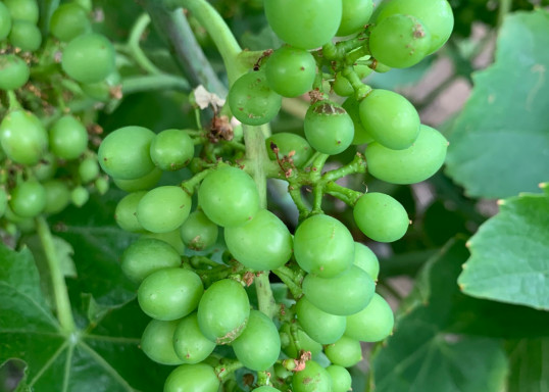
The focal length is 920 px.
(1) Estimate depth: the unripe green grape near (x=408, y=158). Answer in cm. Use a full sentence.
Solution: From the lens, the unripe green grape near (x=408, y=158) is about 18.2 centimetres away.
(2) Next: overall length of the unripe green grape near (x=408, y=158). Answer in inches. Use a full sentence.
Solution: Lengthwise, the unripe green grape near (x=408, y=158) comes in at around 0.6 inches.
